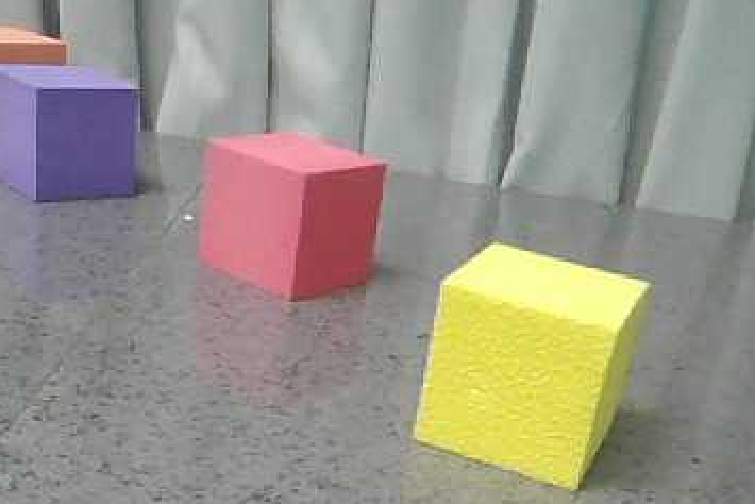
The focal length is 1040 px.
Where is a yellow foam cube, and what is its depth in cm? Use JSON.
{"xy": [532, 334], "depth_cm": 34.0}
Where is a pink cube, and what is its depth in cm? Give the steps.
Pixel: (292, 198)
Edge pixels: (204, 205), (374, 227)
Span in the image = sqrt((374 - 204)^2 + (227 - 205)^2) = 171 px
Actual span ≈ 8.2 cm
Distance from the camera = focal length * actual span / span in the image = 1040 * 8.2 / 171 = 49.9 cm
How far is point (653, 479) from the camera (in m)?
0.369
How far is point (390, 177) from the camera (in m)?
0.740
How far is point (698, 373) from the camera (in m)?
0.472
